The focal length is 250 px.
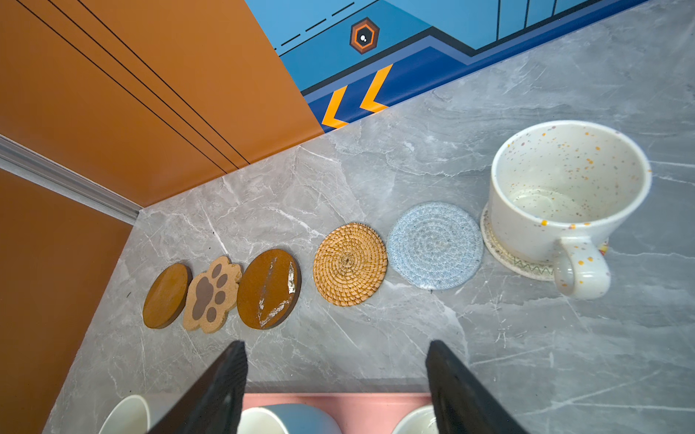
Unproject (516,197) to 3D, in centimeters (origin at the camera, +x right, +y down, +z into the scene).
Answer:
(18.5, -2.0, 27.7)

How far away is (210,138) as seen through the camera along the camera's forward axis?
1.705 ft

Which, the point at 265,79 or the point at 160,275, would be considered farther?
the point at 160,275

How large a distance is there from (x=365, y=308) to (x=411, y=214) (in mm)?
126

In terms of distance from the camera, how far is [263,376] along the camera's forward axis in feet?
1.042

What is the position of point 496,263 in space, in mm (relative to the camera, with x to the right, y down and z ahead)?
(159, 46, 271)

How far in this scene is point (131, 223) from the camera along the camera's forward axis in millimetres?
698

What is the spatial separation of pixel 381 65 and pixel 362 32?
0.192 feet

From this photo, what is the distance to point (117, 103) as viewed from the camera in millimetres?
444

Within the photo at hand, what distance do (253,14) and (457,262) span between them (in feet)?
1.361

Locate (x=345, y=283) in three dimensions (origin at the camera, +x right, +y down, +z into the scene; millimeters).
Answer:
(-3, 80, 324)

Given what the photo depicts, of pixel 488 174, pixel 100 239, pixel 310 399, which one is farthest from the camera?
pixel 100 239

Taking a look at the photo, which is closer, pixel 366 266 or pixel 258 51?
pixel 366 266

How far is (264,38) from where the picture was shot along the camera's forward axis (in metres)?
0.371

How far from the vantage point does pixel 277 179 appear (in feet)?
1.583

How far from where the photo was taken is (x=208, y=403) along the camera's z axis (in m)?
0.068

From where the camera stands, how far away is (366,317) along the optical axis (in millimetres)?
299

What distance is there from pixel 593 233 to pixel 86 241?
920mm

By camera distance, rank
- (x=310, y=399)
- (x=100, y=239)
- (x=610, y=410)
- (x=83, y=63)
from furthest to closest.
(x=100, y=239), (x=83, y=63), (x=310, y=399), (x=610, y=410)

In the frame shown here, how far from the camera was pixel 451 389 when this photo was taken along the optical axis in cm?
7.7

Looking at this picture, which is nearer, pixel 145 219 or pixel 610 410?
pixel 610 410

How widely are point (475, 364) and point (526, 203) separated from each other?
0.162 meters

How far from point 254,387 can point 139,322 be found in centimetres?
31.2
